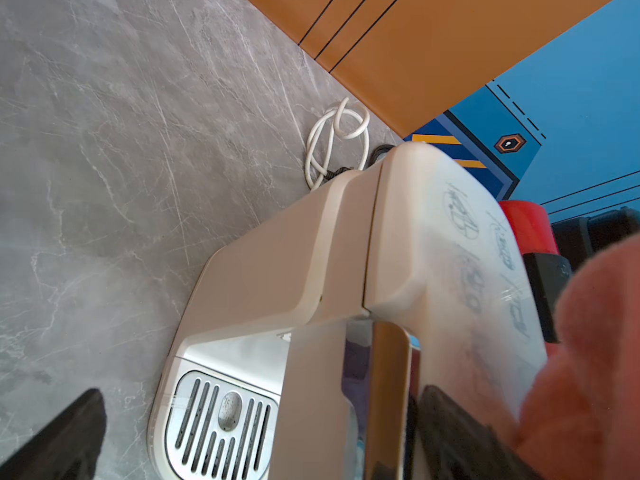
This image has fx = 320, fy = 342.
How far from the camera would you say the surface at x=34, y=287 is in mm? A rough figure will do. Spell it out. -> two hundred thirteen millimetres
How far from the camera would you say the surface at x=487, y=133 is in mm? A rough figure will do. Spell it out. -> six hundred fifty-two millimetres
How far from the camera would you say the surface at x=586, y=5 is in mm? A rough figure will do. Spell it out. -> four hundred sixty-eight millimetres
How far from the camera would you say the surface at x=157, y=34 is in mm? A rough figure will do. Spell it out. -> three hundred forty-six millimetres
